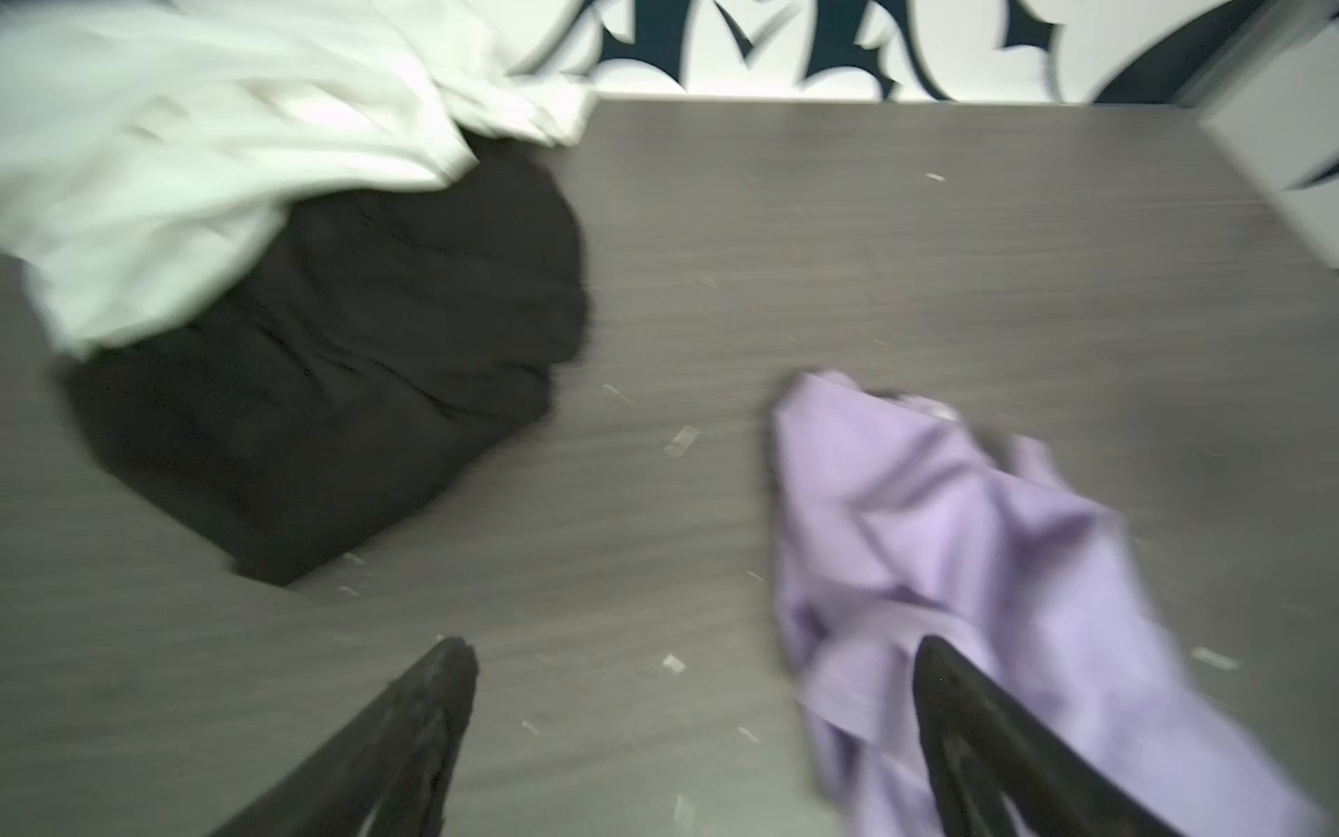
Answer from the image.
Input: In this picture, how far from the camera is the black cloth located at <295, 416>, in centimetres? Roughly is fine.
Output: Around 26 cm
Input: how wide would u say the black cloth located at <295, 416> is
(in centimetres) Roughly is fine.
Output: Around 17 cm
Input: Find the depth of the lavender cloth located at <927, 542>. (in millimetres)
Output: Around 226 mm
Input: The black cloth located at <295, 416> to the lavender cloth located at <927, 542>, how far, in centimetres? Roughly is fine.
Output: Around 34 cm
